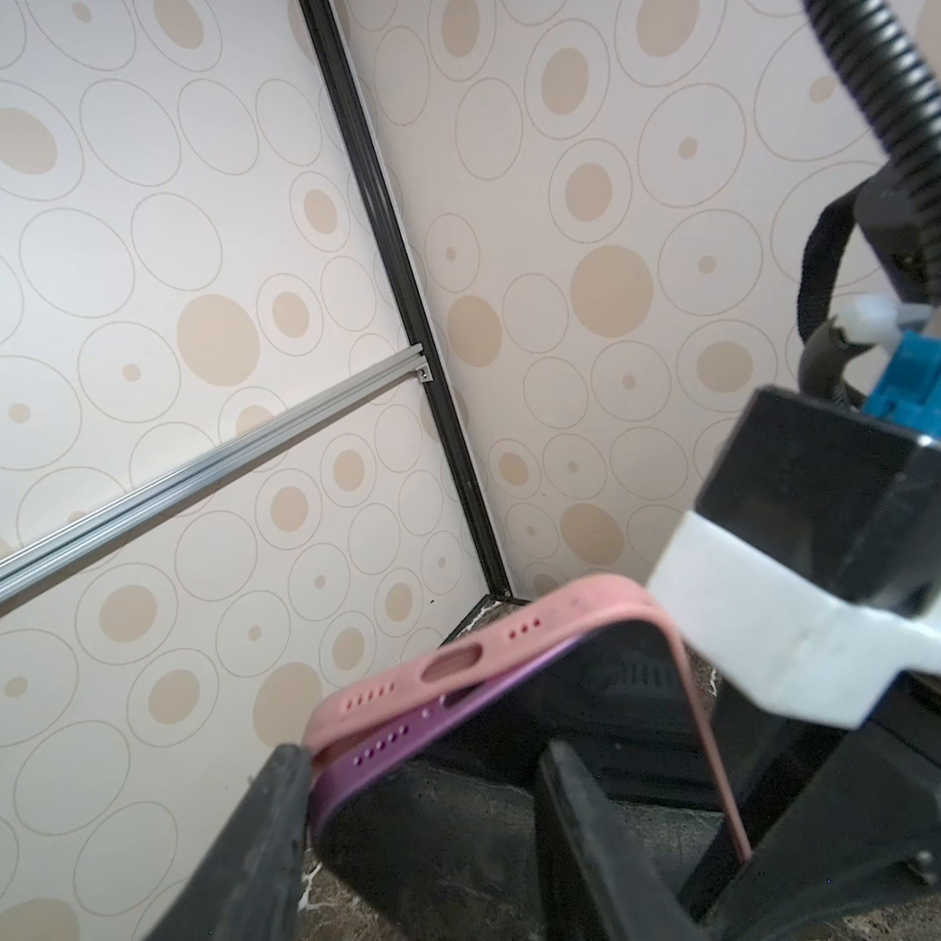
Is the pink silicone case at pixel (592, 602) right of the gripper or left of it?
Right
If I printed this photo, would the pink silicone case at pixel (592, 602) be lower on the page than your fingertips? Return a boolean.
False
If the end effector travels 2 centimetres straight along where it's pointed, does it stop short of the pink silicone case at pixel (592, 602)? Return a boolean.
False
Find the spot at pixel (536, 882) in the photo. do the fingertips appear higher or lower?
Higher
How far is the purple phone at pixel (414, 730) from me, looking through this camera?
Roughly 9 centimetres
